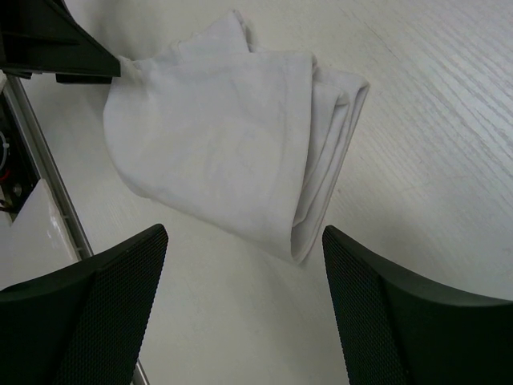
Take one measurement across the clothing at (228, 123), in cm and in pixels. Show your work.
Real size ~ 15.1 cm
Edge pixels: (188, 214), (261, 50)
Size in the image = sqrt((261 - 188)**2 + (214 - 50)**2) = 180 px
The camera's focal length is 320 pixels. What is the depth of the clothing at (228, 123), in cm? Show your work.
Depth = focal length * real size / size in the image = 320 * 15.1 / 180 = 26.8 cm
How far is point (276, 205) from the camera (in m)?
0.23
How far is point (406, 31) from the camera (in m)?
0.21
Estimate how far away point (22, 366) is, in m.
0.06
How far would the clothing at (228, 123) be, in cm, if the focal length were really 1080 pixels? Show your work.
Depth = focal length * real size / size in the image = 1080 * 15.1 / 180 = 90.6 cm
